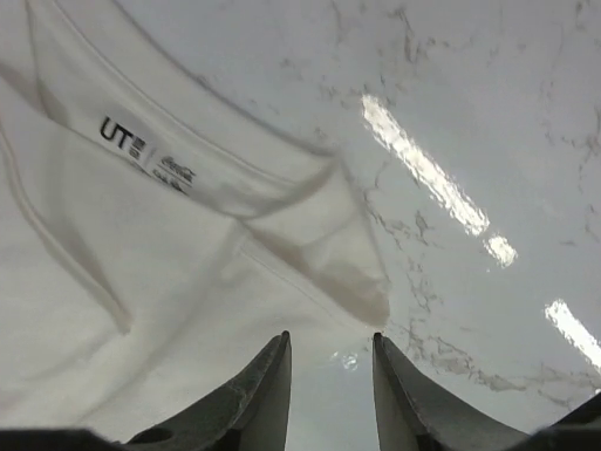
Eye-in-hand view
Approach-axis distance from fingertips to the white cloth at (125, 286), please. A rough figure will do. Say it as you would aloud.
eighty-one millimetres
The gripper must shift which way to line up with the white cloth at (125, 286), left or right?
left
